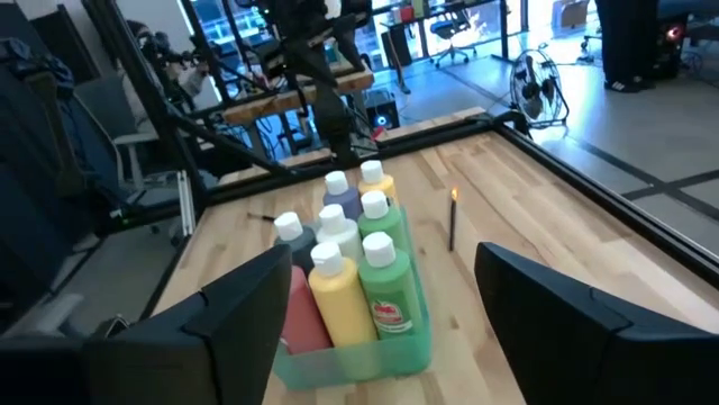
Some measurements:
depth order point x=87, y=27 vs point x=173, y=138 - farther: point x=87, y=27
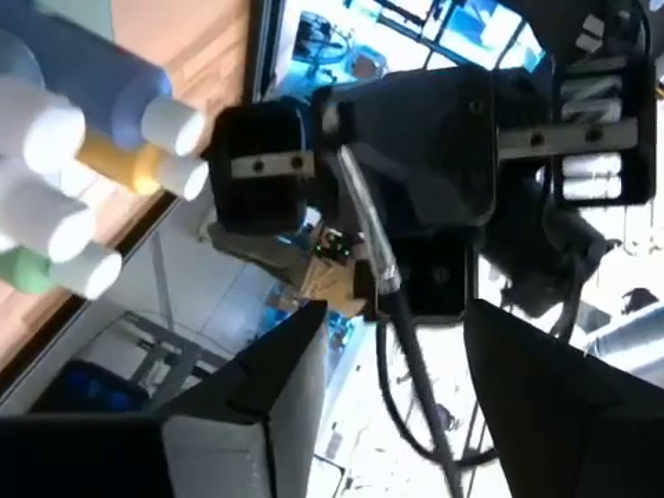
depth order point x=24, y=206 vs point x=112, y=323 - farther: point x=112, y=323
